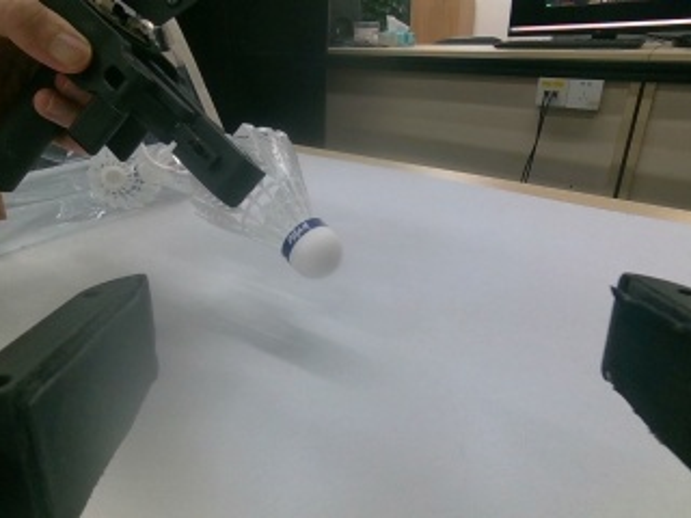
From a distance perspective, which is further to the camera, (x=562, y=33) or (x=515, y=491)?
(x=562, y=33)

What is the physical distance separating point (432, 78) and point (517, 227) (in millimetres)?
1071

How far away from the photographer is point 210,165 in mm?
216

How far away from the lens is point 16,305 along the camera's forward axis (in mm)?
280

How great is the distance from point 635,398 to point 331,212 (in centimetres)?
34.5

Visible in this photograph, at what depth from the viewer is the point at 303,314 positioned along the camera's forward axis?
26.8 cm

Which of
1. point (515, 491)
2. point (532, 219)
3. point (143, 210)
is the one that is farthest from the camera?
point (143, 210)

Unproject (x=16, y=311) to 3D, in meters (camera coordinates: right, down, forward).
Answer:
(-0.196, 0.032, 0.274)

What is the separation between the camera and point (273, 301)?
0.919 feet

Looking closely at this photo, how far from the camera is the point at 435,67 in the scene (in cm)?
130.8

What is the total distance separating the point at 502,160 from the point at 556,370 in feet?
3.750

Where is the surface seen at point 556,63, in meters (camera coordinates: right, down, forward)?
(0.498, -0.463, 1.115)

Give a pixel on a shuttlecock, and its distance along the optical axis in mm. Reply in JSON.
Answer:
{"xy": [283, 216], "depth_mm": 220}

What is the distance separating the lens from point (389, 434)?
0.188 meters

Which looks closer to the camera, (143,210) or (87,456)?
(87,456)

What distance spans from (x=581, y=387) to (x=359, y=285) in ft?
0.445

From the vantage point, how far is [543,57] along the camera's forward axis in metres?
1.119

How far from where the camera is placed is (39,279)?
12.12 inches
